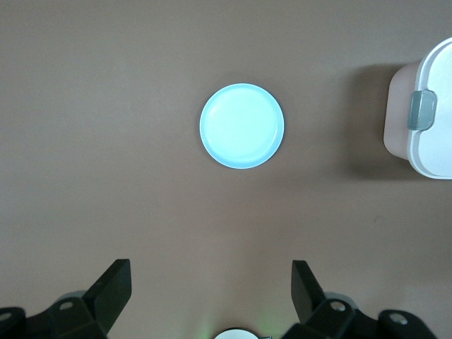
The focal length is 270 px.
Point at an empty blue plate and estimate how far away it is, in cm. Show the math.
Location: (243, 125)
Edge pixels: (199, 126), (284, 126)
Size in pixels = 284 - 199 = 85 px
Actual size ~ 18.7 cm
Distance = focal length * actual size / size in pixels = 270 * 18.7 / 85 = 59.4 cm
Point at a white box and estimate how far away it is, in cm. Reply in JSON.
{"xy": [433, 152], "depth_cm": 46.8}
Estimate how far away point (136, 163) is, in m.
0.641
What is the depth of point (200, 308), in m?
0.719
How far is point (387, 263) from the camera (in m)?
0.683
